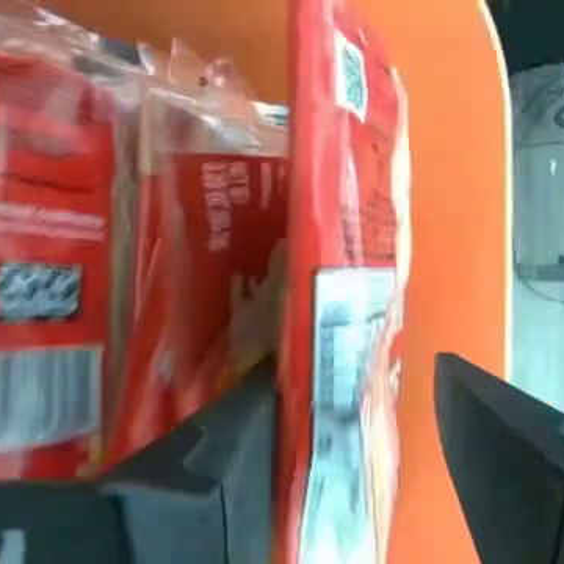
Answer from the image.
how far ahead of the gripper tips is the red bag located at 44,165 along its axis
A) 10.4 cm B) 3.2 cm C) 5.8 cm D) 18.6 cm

C

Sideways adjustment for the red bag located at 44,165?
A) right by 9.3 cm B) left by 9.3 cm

B

